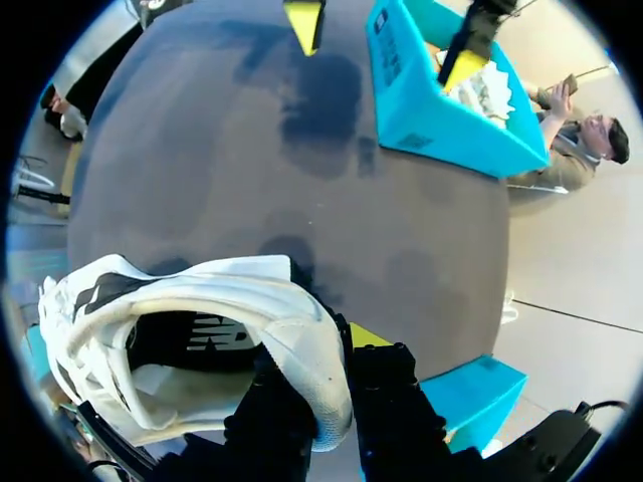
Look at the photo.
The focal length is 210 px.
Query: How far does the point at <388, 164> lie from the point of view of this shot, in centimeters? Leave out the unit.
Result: 29
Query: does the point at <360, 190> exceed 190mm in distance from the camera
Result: Yes
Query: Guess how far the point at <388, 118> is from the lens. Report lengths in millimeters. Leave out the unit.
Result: 244
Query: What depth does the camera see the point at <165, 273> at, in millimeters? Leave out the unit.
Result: 223
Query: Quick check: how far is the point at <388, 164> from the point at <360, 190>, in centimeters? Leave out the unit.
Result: 6
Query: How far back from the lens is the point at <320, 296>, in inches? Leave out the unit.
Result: 11
